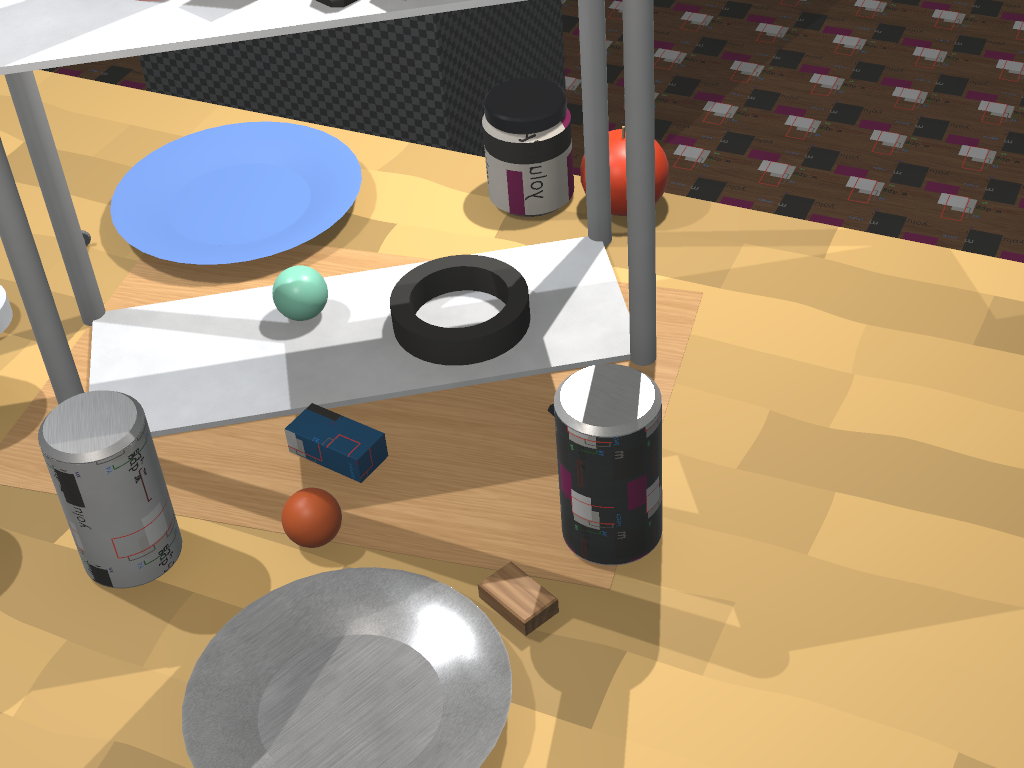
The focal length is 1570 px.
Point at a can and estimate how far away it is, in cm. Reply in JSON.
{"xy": [111, 488], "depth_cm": 96.4}
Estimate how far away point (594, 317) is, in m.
1.198
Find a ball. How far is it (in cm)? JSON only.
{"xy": [311, 517], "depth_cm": 101.6}
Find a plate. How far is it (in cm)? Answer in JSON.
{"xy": [236, 193], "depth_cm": 136.1}
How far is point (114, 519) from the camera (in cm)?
98.1
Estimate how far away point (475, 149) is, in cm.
259.0
